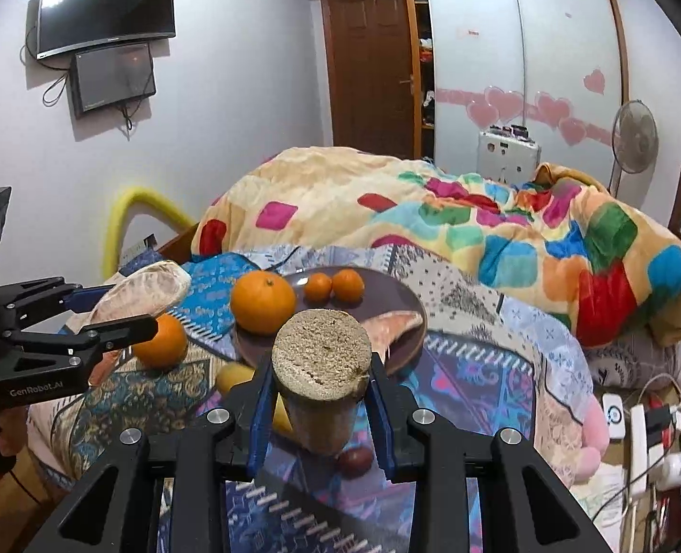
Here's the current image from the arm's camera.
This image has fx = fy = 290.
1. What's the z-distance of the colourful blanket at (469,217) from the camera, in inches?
24.4 in
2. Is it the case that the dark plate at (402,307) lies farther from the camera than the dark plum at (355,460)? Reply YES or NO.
YES
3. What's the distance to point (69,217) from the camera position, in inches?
31.0 in
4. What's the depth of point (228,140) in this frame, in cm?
156.6 cm
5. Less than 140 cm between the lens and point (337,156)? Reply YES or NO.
YES
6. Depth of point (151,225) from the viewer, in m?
1.210 m
